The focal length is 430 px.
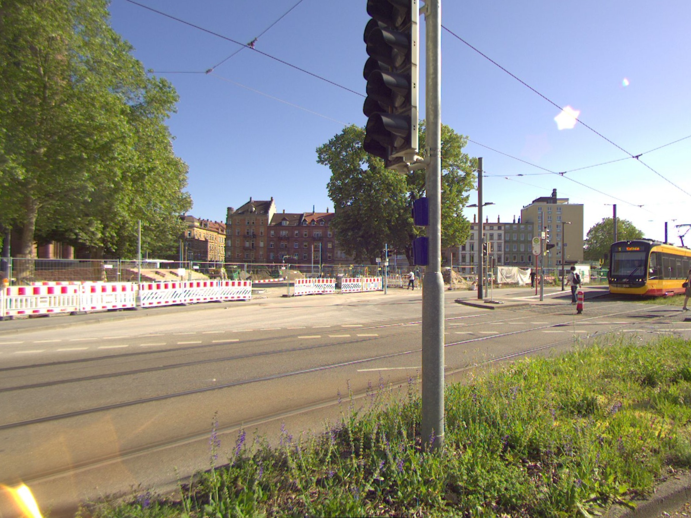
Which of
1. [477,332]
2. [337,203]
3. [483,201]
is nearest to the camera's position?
[477,332]

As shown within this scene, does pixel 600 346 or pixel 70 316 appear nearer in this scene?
pixel 600 346

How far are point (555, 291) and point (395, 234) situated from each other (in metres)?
27.9

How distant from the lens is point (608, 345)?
589cm

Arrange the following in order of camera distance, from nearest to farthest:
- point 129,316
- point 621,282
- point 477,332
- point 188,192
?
point 477,332 → point 129,316 → point 621,282 → point 188,192

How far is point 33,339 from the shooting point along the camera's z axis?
9475mm

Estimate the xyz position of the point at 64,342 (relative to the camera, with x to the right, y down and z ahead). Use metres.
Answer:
(-5.58, 1.61, 8.83)

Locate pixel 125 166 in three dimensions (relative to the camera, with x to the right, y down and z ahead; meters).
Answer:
(-13.44, -5.45, 27.04)

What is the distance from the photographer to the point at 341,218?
54.2 m

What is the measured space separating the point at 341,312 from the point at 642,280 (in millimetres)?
19120

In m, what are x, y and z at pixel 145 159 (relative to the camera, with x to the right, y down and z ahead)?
(-14.00, -6.69, 30.89)

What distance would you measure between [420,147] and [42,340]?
9663mm

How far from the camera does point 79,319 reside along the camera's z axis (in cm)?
1307

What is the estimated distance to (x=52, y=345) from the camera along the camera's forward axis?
338 inches

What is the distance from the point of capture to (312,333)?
9.74 meters

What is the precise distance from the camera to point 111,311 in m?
15.5

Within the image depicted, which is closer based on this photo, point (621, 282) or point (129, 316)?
point (129, 316)

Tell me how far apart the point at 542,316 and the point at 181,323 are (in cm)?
1087

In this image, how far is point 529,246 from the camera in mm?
26234

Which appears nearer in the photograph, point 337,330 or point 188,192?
point 337,330

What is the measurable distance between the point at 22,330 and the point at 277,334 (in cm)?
676

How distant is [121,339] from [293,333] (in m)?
3.55

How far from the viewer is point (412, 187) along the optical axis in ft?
202
